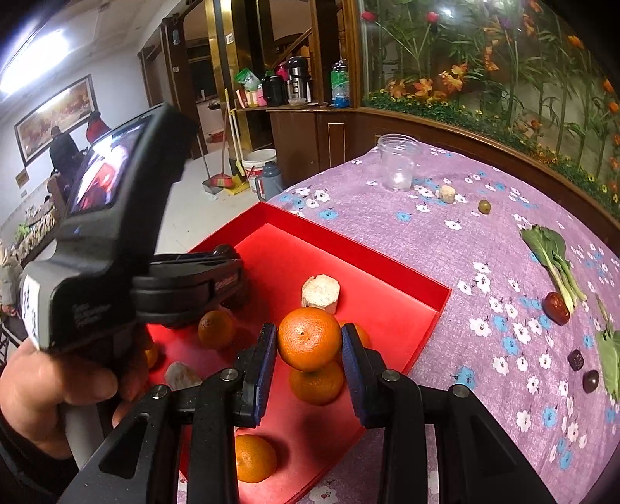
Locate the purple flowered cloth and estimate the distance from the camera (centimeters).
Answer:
(446,240), 27.7 centimeters

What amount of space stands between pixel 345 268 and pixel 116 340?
203mm

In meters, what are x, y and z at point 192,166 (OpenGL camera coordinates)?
(-1.626, 1.448, -2.898)

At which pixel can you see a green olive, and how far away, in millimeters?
(483, 206), 313 millimeters

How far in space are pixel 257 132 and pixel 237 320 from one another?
2.106 m

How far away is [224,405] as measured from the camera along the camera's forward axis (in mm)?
61

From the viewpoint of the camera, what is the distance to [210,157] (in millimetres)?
3013

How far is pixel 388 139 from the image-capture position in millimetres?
340

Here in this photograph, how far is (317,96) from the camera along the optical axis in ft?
4.266

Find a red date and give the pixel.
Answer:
(556, 307)

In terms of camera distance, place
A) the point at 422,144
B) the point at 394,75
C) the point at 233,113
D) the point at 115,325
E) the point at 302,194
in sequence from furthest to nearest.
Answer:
the point at 233,113
the point at 394,75
the point at 422,144
the point at 302,194
the point at 115,325

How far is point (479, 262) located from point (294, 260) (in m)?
0.233

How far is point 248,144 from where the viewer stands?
1885 millimetres

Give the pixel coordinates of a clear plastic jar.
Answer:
(399,167)

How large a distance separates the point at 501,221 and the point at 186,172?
335.7cm

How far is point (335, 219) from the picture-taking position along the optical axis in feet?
1.061

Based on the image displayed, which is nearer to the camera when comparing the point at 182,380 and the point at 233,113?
the point at 182,380

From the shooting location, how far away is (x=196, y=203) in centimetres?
203.1

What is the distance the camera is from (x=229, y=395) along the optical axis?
0.068 metres

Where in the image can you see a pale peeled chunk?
(321, 293)

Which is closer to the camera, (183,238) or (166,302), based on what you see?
(166,302)

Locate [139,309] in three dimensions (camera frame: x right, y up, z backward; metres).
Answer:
(-0.064, -0.016, -0.074)
